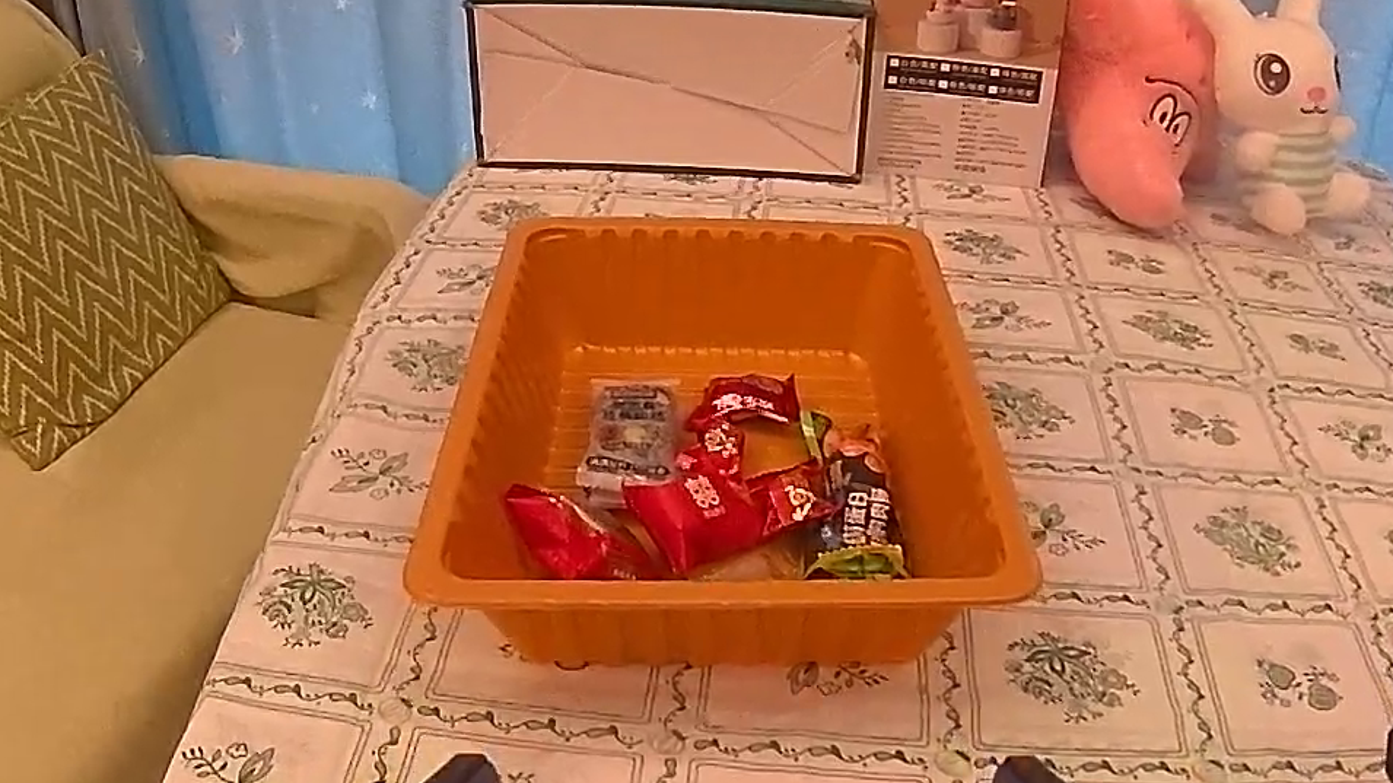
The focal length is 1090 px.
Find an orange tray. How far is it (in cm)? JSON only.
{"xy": [845, 309], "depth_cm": 56.2}
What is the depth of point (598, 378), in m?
0.511
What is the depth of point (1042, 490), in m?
0.497
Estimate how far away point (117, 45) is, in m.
1.193
